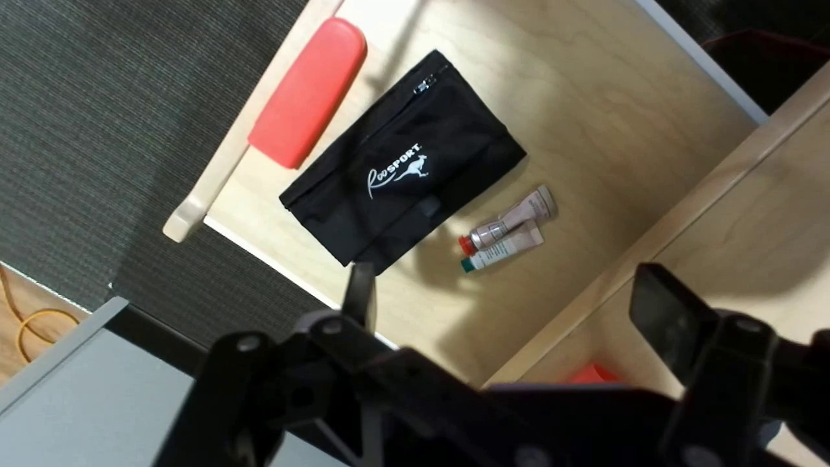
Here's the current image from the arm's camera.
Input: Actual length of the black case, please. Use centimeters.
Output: 16.7
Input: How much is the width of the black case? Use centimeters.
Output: 10.4
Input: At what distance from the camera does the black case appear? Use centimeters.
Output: 37.1
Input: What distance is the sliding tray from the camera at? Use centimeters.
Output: 35.6
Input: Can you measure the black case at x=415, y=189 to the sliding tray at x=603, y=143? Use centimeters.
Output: 14.5
